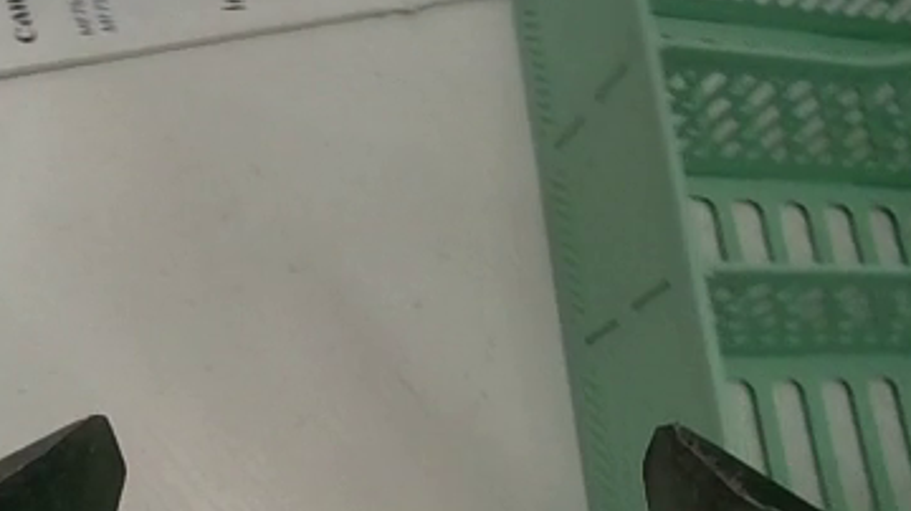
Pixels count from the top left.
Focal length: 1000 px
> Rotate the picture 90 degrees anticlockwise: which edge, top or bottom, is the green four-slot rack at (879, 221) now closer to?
top
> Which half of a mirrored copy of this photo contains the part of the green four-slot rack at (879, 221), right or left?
left
